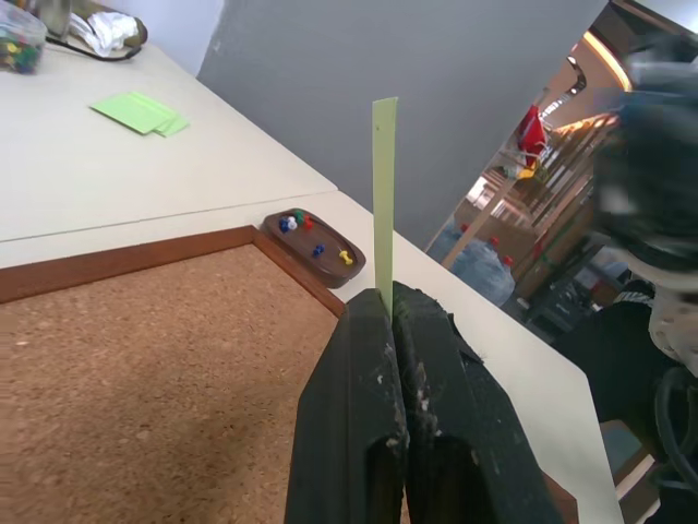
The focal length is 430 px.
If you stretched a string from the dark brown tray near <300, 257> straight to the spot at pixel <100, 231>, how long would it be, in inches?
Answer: 6.0in
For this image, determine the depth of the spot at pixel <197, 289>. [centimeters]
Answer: 24.4cm
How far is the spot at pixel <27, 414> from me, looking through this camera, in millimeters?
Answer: 144mm
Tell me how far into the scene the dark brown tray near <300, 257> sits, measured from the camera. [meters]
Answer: 0.360m
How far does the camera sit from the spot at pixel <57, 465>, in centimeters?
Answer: 13.7cm
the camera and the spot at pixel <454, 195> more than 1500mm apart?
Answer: no
